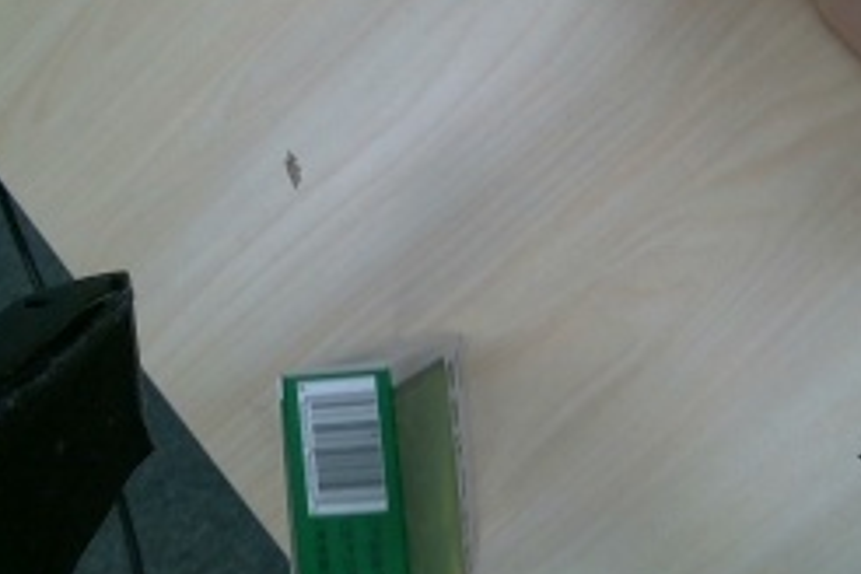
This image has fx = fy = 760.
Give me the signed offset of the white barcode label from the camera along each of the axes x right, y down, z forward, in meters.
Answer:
[-0.022, 0.054, 0.178]
